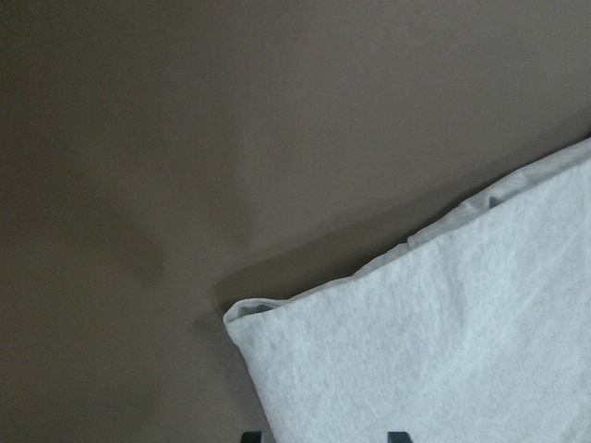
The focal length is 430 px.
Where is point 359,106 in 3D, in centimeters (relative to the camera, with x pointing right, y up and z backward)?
(3.2, 6.0, -21.8)

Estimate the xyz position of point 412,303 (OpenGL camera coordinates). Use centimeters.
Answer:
(6.7, -4.5, -24.6)

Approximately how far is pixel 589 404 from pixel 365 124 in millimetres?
363

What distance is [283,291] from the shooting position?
0.760 ft

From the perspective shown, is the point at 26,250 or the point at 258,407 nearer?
the point at 26,250

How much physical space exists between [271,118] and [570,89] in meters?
0.200

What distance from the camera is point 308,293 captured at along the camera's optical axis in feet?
0.720

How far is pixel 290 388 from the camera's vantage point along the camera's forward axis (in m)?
0.232

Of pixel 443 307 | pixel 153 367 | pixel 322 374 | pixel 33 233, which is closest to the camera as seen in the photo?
pixel 33 233

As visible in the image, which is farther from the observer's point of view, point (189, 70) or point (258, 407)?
point (258, 407)

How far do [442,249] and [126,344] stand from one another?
0.575 ft

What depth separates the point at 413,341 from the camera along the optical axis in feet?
0.841

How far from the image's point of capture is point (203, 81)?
0.608 feet

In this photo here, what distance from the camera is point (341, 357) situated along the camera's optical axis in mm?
240

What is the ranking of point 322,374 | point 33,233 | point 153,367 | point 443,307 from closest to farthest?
point 33,233 → point 153,367 → point 322,374 → point 443,307

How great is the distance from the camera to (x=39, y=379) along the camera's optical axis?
194mm

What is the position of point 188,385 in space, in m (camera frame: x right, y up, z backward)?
(-0.056, -0.084, -0.225)

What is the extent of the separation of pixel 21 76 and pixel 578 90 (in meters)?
0.306

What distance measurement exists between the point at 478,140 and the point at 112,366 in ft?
0.767

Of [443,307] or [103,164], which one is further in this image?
[443,307]

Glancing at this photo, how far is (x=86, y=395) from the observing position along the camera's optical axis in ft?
0.671

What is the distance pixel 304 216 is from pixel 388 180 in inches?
2.08

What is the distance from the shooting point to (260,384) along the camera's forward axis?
227 millimetres
